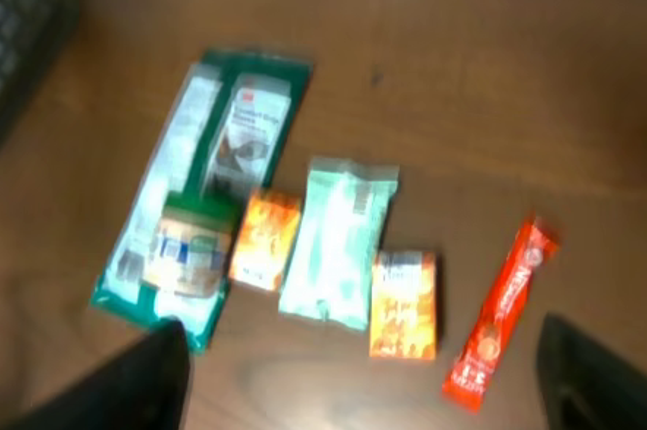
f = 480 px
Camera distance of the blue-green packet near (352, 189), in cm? Roughly 43.0 cm
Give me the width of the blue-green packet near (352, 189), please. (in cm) Roughly 7.1 cm
